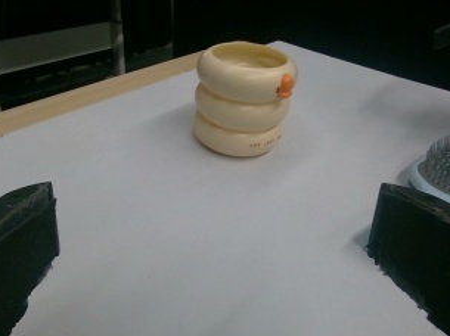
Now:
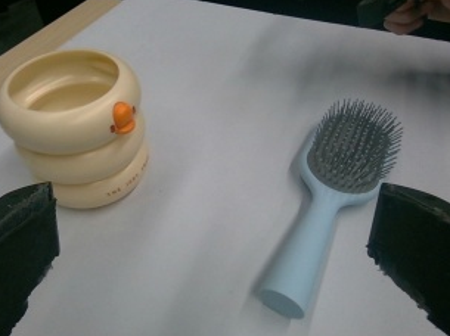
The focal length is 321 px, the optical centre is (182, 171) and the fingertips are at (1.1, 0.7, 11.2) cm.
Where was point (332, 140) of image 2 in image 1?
[443, 158]
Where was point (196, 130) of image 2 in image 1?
[319, 134]
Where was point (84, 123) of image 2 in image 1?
[261, 79]
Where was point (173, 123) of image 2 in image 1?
[299, 126]
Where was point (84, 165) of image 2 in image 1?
[243, 115]
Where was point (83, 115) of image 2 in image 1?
[259, 75]
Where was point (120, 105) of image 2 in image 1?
[287, 76]
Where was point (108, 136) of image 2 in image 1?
[271, 95]
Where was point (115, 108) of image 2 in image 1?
[284, 76]
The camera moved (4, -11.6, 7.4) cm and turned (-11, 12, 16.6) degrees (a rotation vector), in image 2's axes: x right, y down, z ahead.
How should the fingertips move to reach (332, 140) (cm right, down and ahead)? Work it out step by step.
Match in image 1: (443, 158)
Lens distortion: small
Without the rotation = (443, 158) rotated by (11, -12, -16.6) degrees = (334, 42)
Parallax in y = 42 - 140 = -98 px
Pixels from centre = 42 - 171 = -129 px
Depth = (focal length * move down - pixels from centre * move ahead) / parallax = (321 * (-11.6) - (-129) * 7.4) / (-98) = (-3723.6 - (-954.6)) / (-98) = -2769 / (-98) = 28.3 cm
Right of the camera = (x - centre x) * depth / focal length = (332 - 182) * 28.3 / 321 = 13.2 cm
Down from the camera = (y - centre y) * depth / focal length = (140 - 171) * 28.3 / 321 = -2.7 cm
From the fingertips = (right, down, depth) - fingertips = (13.2, -2.7, 28.3) - (1.1, 0.7, 11.2) = (12.1, -3.4, 17.1) cm
Would closing now pinch that exact spot? no
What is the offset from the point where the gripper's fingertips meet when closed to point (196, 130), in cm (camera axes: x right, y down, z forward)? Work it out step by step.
Match in image 1: (319, 134)
Lens distortion: small
Without the rotation = (319, 134) rotated by (11, -12, -16.6) degrees = (226, 46)
Parallax in y = 46 - 130 = -84 px
Pixels from centre = 46 - 171 = -125 px
Depth = (focal length * move down - pixels from centre * move ahead) / parallax = (321 * (-11.6) - (-125) * 7.4) / (-84) = (-3723.6 - (-925)) / (-84) = -2798.6 / (-84) = 33.3 cm
Right of the camera = (x - centre x) * depth / focal length = (196 - 182) * 33.3 / 321 = 1.5 cm
Down from the camera = (y - centre y) * depth / focal length = (130 - 171) * 33.3 / 321 = -4.3 cm
From the fingertips = (right, down, depth) - fingertips = (1.5, -4.3, 33.3) - (1.1, 0.7, 11.2) = (0.4, -5.0, 22.1) cm
Would closing now pinch that exact spot? no
